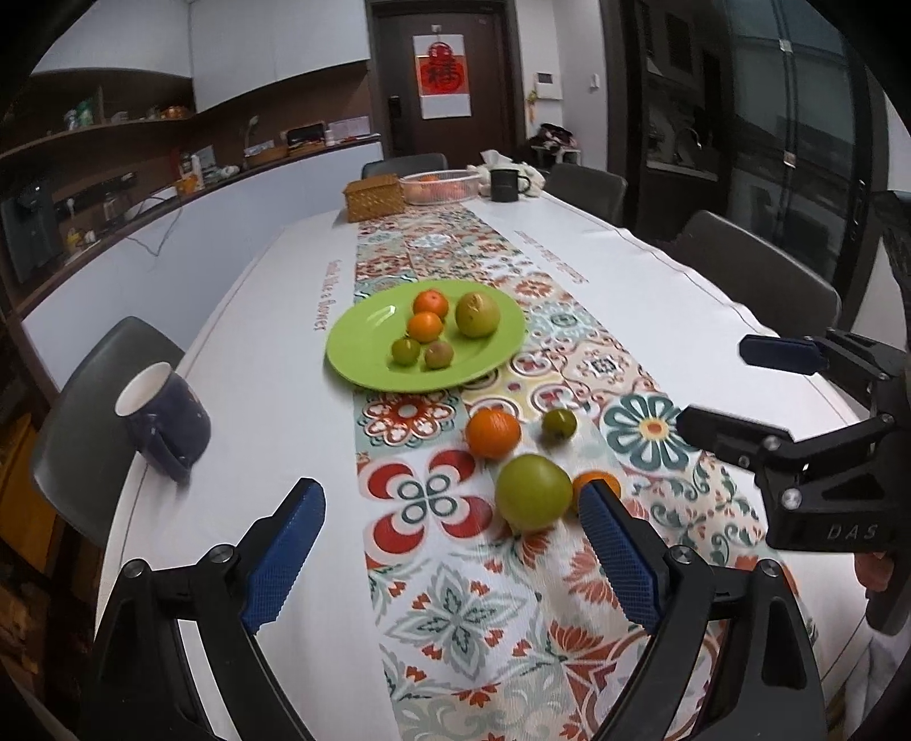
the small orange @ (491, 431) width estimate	4cm.
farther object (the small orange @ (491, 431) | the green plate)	The green plate.
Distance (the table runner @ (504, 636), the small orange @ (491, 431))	14cm.
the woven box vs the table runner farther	The woven box.
